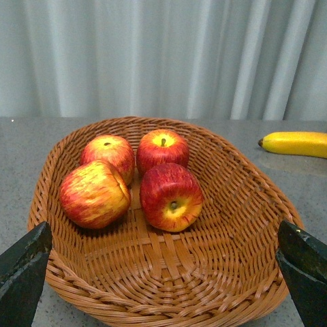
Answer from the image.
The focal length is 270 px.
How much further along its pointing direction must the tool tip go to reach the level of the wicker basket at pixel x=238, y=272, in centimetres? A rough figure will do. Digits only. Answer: 9
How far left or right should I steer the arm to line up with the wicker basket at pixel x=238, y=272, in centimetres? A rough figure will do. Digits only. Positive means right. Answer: +8
